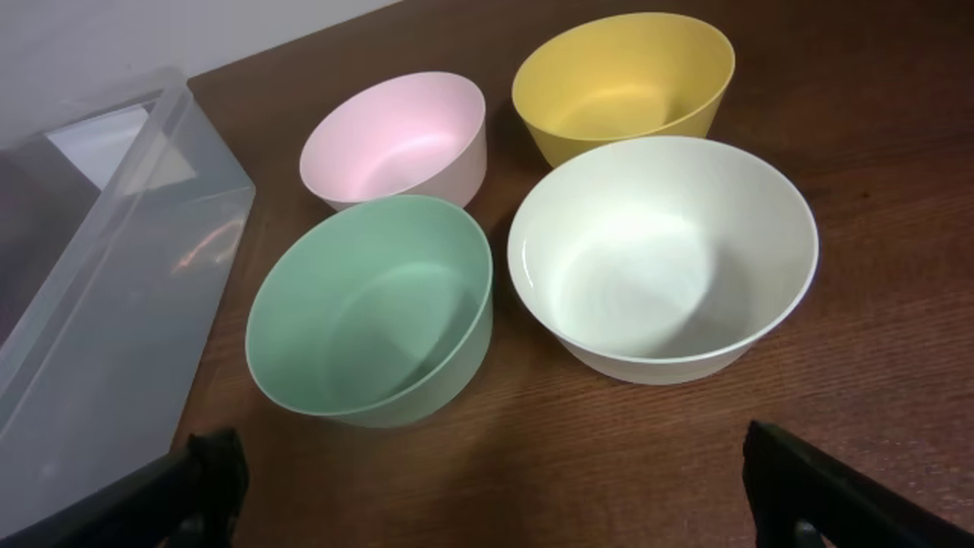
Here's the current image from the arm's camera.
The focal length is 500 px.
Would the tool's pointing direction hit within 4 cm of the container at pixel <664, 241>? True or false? False.
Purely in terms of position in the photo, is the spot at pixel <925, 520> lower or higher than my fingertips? Lower.
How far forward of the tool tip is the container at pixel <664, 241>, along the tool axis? 16.4 cm.
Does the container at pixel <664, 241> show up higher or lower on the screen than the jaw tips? Higher.
